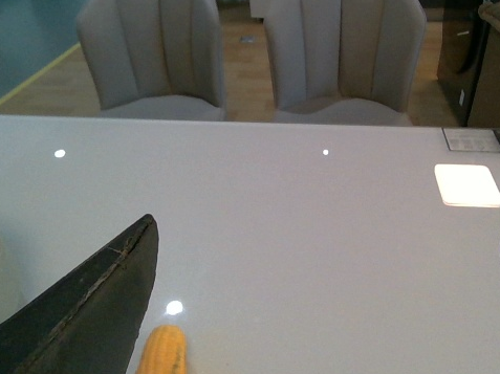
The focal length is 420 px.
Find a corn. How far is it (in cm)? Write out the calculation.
Position in the image: (162, 358)
Edge pixels: (141, 354), (184, 355)
Size in the image = √((184 − 141)² + (355 − 354)²) = 43 px
Actual size ≈ 3.9 cm
Depth = focal length × actual size / size in the image = 420 × 3.9 / 43 = 38.1 cm
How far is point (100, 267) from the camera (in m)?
0.078
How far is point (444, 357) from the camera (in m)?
0.427
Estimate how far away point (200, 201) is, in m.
0.639
